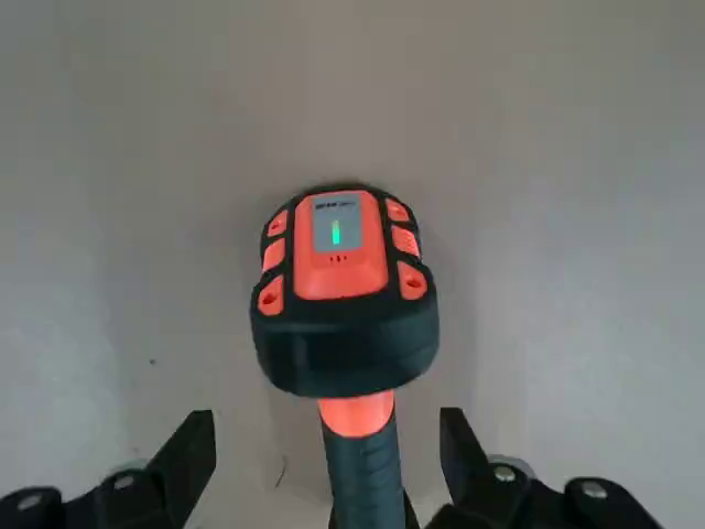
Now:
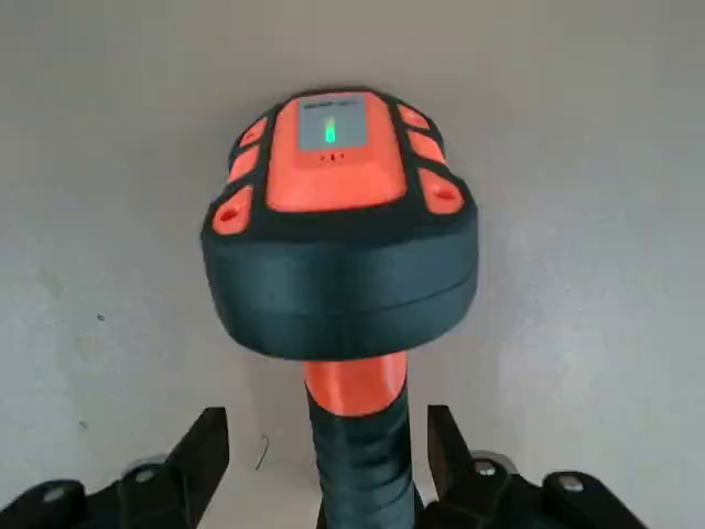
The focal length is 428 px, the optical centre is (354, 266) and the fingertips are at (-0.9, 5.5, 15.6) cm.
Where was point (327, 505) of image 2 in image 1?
[338, 508]
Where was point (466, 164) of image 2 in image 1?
[440, 238]
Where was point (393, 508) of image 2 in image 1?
[389, 508]
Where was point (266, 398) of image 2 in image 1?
[284, 426]
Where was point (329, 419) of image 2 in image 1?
[339, 440]
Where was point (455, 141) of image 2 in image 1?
[432, 220]
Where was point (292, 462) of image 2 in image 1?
[306, 480]
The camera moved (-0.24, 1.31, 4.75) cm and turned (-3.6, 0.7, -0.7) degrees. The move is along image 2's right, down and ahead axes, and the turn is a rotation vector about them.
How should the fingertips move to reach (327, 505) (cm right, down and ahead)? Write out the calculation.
Same point in image 1: (338, 508)
Lens distortion: small
Corrected for the turn = (338, 508) rotated by (3.6, -0.7, 0.7) degrees = (331, 474)
Parallax in y = 474 - 505 = -31 px
Pixels from centre = 474 - 266 = 208 px
Depth = (focal length * move down - pixels from centre * move ahead) / parallax = (428 * 1.31 - 208 * 4.75) / (-31) = (560.68 - 988) / (-31) = -427.32 / (-31) = 13.8 cm
Right of the camera = (x - centre x) * depth / focal length = (327 - 354) * 13.8 / 428 = -0.9 cm
Down from the camera = (y - centre y) * depth / focal length = (505 - 266) * 13.8 / 428 = 7.7 cm
From the fingertips = (right, down, depth) - fingertips = (-0.9, 7.7, 13.8) - (-0.9, 5.5, 15.6) = (0.0, 2.2, -1.8) cm
Between the fingers? no
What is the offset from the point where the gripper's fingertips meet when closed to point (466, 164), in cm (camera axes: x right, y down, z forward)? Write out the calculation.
Same point in image 1: (440, 238)
Lens distortion: small
Corrected for the turn = (440, 238) rotated by (3.6, -0.7, 0.7) degrees = (436, 212)
Parallax in y = 212 - 164 = 48 px
Pixels from centre = 212 - 266 = -54 px
Depth = (focal length * move down - pixels from centre * move ahead) / parallax = (428 * 1.31 - (-54) * 4.75) / 48 = (560.68 - (-256.5)) / 48 = 817.18 / 48 = 17.0 cm
Right of the camera = (x - centre x) * depth / focal length = (466 - 354) * 17.0 / 428 = 4.4 cm
Down from the camera = (y - centre y) * depth / focal length = (164 - 266) * 17.0 / 428 = -4.1 cm
From the fingertips = (right, down, depth) - fingertips = (4.4, -4.1, 17.0) - (-0.9, 5.5, 15.6) = (5.3, -9.6, 1.4) cm
Between the fingers? no
